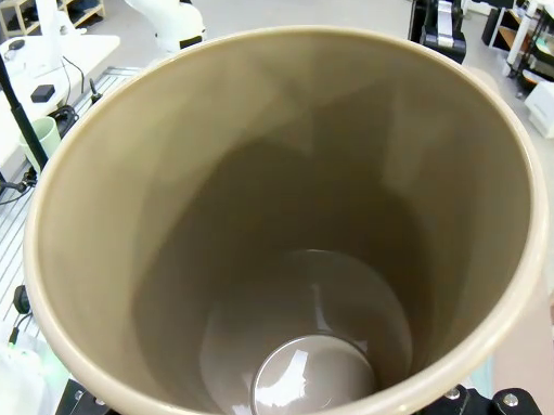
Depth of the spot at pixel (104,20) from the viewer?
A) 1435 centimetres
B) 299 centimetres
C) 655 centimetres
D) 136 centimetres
B
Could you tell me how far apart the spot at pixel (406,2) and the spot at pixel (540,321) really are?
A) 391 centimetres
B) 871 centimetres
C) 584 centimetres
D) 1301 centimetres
A
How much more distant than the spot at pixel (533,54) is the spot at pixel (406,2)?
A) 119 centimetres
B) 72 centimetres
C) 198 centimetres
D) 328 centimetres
A
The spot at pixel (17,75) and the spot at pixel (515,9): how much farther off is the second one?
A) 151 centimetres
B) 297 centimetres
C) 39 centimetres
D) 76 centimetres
A
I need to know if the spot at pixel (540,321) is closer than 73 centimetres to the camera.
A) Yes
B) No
A
